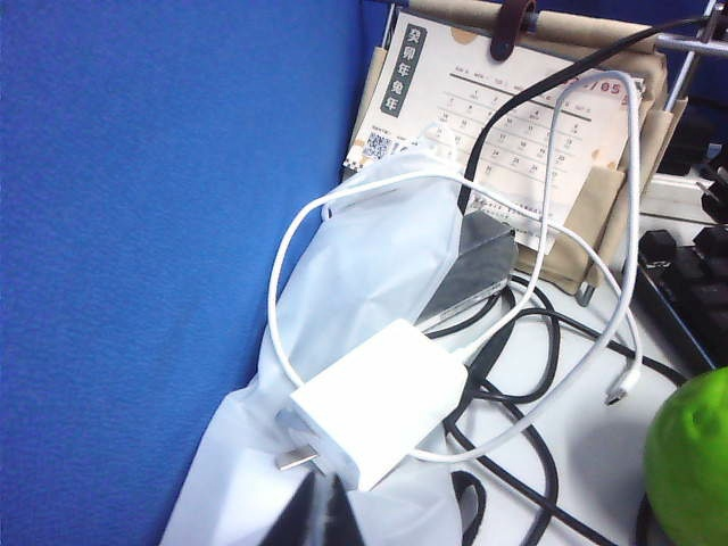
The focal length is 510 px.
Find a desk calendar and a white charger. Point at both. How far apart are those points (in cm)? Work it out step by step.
Desk calendar: pixel (536, 124), depth ≈ 32.7 cm
White charger: pixel (375, 399), depth ≈ 21.1 cm
Offset across the image ≈ 17.8 cm
Depth offset = 32.7 - 21.1 = 11.6 cm
Distance = sqrt(offset across the image^2 + depth offset^2) = sqrt(17.8^2 + 11.6^2) = 21.2 cm
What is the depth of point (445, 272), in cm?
27.6
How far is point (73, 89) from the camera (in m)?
0.13
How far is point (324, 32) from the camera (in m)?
0.31
